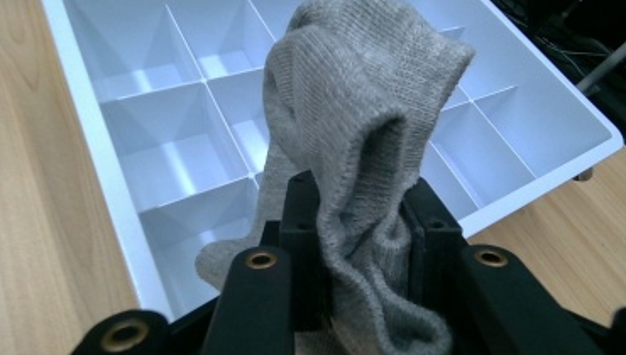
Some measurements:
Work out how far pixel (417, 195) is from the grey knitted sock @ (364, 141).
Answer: 1 inch
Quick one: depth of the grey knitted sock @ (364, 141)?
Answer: 3 inches
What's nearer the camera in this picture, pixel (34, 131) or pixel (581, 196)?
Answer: pixel (34, 131)
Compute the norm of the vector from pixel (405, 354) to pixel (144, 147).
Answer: 9 inches
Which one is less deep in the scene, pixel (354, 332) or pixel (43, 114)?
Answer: pixel (354, 332)
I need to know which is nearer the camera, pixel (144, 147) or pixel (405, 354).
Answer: pixel (405, 354)
